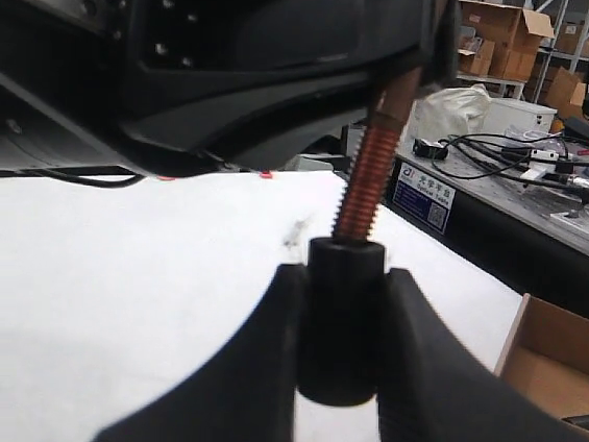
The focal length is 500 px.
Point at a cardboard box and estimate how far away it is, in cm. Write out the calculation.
Location: (517, 30)
Opposite edges: (498, 77), (508, 7)
Size in the image = sqrt((508 - 498)^2 + (77 - 7)^2) = 71 px
Real size: about 44.8 cm
Depth = focal length * real size / size in the image = 500 * 44.8 / 71 = 315.5 cm
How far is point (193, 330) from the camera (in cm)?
39.1
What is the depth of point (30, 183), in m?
0.594
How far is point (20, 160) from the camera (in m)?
0.162
